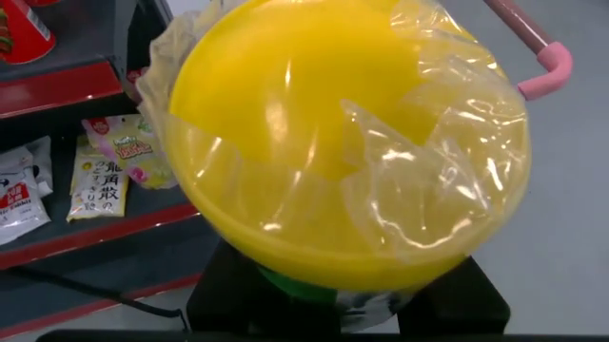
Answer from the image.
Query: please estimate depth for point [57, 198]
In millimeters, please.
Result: Around 772 millimeters.
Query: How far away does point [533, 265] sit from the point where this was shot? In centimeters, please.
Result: About 122.2 centimeters.
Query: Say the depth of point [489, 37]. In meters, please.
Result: The camera is 1.941 meters from point [489, 37].
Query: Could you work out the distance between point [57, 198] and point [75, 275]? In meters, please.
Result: Around 0.457 meters.
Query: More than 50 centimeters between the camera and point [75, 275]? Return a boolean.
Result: True
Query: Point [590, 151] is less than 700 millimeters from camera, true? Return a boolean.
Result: False
